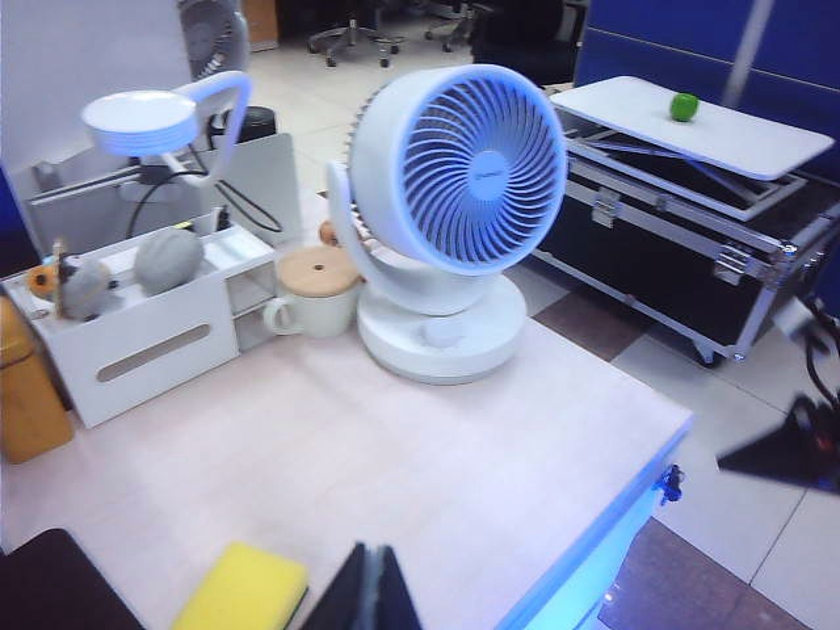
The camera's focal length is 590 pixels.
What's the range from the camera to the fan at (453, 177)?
0.553 m

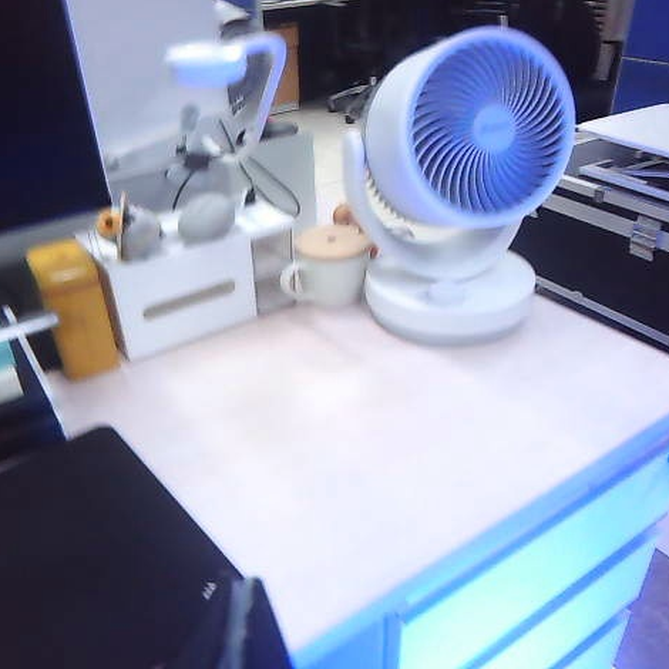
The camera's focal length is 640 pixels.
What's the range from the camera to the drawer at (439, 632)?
0.552 m

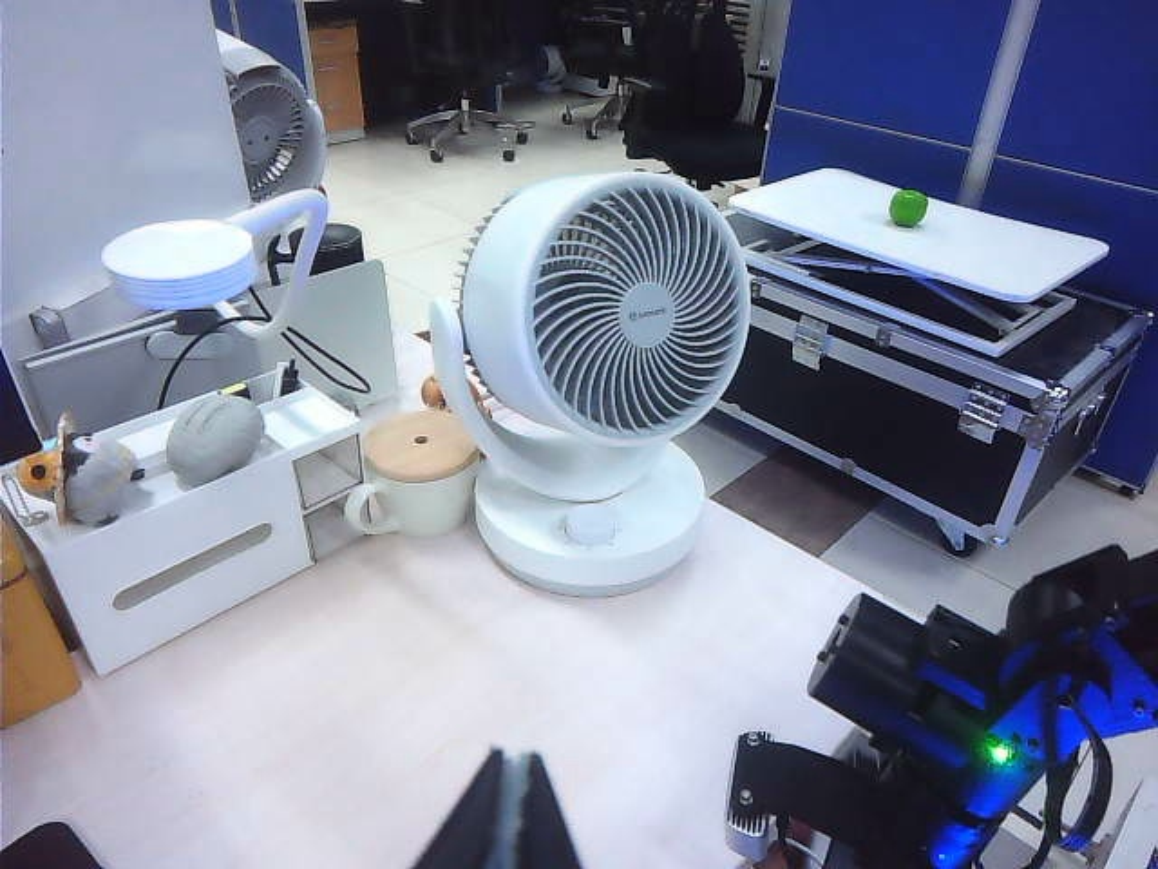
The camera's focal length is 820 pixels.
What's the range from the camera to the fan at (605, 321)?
0.574 m

